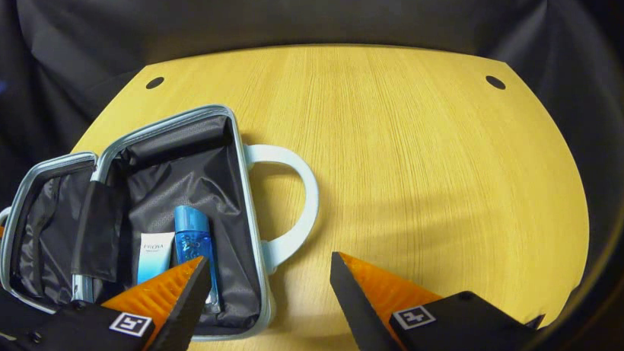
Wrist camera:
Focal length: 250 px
Which object, pixel [408, 152] or pixel [379, 213], has more distance to the camera?
Pixel [408, 152].
Locate the open case with one point. It may not be in the frame, in which case answer "none".
[160, 212]
does the blue bottle sit further than 50 centimetres away from the lens
Yes or no? It may not be in the frame, in which case answer "none".
No.
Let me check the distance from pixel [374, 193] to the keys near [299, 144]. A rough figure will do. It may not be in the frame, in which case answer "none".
none
